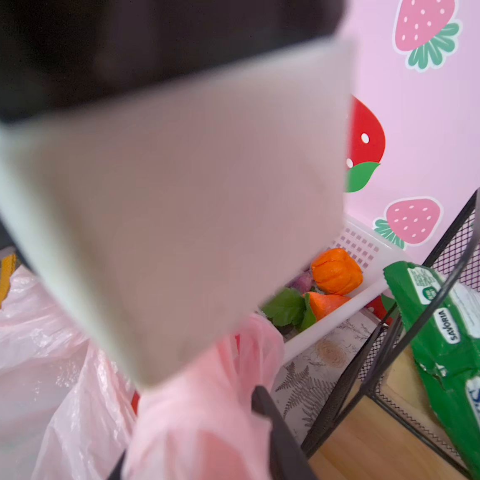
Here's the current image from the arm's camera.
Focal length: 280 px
### Approach-axis distance from fingertips to the white basket at (370, 249), please. Tell me briefly.
13.0 inches along the approach axis.

### Quick one: lateral offset from the jaws to the white basket at (370, 249)? Tell me briefly.
10.2 inches right, more or less.

